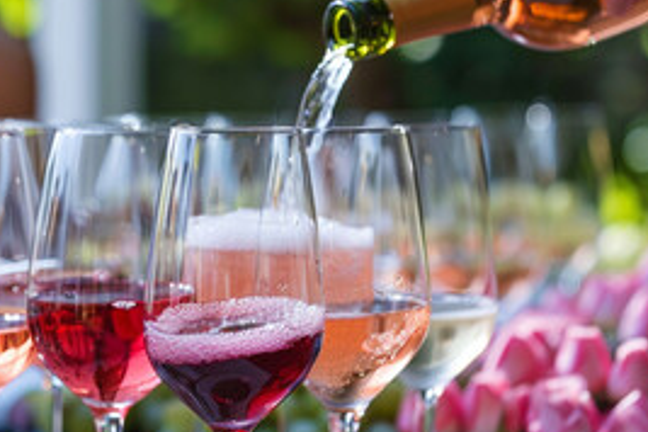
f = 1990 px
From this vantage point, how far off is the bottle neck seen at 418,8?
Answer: The depth is 1011 mm.
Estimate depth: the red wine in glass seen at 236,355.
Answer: Depth: 897 mm.
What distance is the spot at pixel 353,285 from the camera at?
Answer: Roughly 954 mm from the viewpoint.
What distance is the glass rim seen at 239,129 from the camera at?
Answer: About 895 mm.
